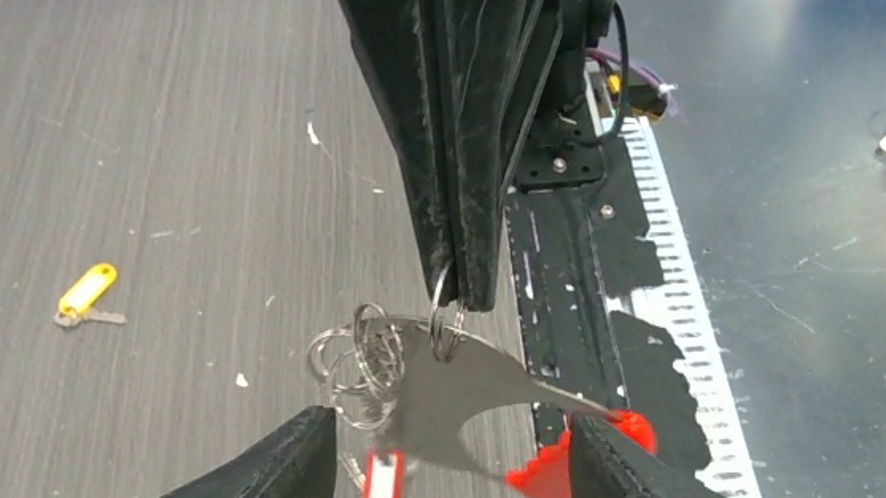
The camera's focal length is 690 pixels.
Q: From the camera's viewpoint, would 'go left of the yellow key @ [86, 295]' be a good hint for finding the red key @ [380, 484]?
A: No
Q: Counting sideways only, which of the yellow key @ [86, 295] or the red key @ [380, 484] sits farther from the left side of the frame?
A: The red key
